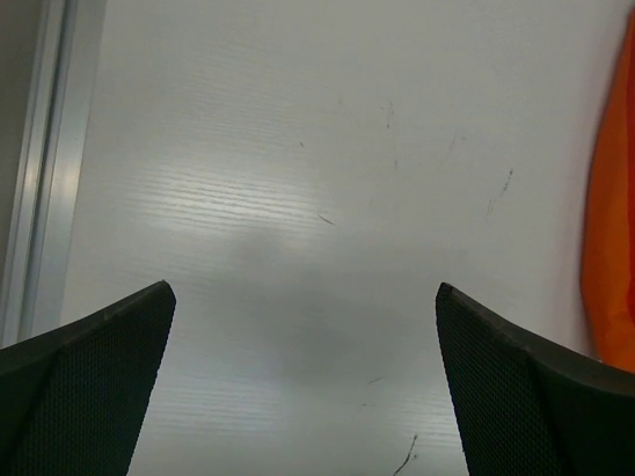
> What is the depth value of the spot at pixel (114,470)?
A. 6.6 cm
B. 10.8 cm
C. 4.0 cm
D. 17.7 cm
B.
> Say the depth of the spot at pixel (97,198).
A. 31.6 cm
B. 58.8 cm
A.
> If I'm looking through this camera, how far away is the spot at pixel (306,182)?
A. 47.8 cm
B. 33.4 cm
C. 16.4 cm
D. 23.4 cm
B.
